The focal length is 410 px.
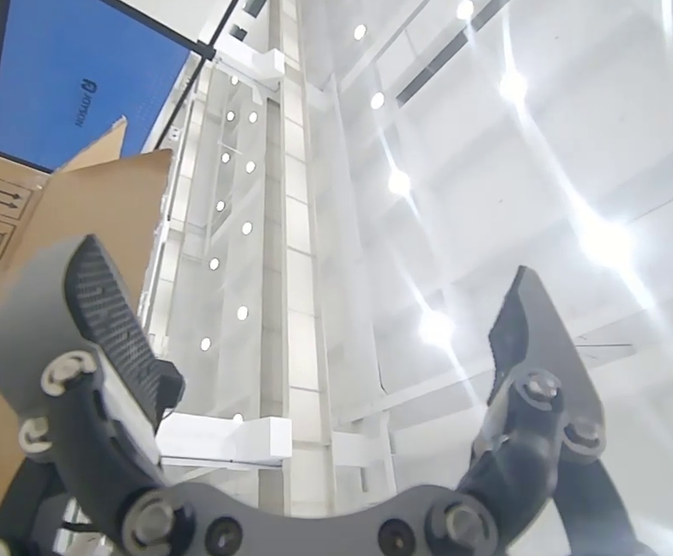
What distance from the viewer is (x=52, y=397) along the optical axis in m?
0.07

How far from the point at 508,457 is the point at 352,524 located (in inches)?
1.21

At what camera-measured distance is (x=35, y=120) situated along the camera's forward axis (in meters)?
2.51

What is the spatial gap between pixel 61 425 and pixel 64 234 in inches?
10.35

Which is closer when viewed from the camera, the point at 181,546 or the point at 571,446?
the point at 181,546

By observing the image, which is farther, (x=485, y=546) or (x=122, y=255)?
(x=122, y=255)

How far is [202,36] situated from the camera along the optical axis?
6.929ft

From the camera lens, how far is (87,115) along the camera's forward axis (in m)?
2.50

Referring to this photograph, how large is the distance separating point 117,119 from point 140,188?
9.139 feet

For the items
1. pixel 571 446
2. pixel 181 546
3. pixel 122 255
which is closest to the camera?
pixel 181 546

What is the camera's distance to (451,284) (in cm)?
435.2

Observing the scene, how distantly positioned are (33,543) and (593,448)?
0.10 metres

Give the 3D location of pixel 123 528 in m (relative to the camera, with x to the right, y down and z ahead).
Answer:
(-0.034, 0.040, 0.064)

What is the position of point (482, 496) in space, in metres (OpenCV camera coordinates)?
(0.025, 0.037, 0.072)

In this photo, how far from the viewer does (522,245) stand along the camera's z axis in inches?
158.20

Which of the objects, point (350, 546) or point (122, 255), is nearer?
point (350, 546)

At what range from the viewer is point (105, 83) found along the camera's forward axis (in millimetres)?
2315

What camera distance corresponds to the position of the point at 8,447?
0.704 feet

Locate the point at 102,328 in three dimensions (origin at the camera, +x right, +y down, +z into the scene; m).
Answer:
(-0.053, 0.012, 0.090)

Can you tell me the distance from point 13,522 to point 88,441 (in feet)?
0.07

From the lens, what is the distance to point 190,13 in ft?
6.57

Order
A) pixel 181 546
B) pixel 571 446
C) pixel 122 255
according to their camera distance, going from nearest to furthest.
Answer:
pixel 181 546 < pixel 571 446 < pixel 122 255

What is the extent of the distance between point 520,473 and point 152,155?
0.32 m
